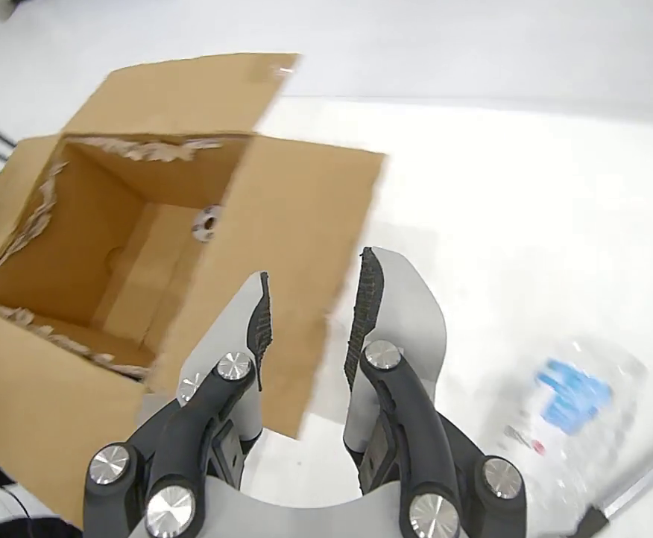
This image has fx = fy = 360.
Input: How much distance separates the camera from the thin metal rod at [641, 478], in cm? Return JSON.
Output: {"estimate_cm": 26.7}
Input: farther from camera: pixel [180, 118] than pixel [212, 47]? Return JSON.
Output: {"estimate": false}
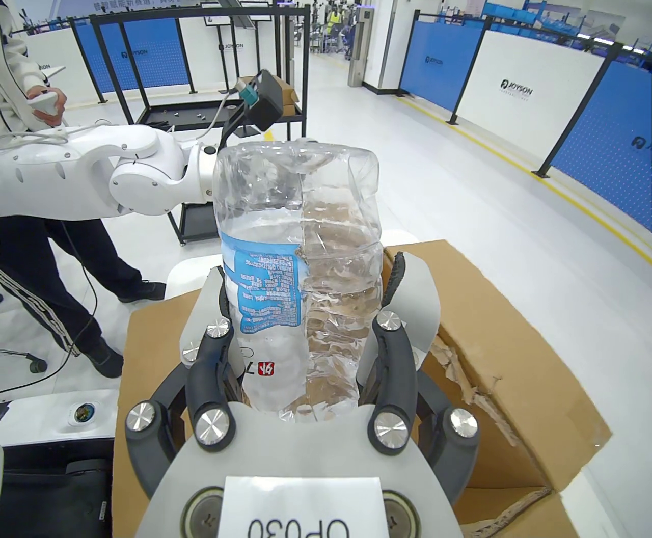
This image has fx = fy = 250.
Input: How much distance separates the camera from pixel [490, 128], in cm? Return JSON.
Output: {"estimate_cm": 258.3}
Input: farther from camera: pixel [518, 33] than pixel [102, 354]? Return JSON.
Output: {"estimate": true}
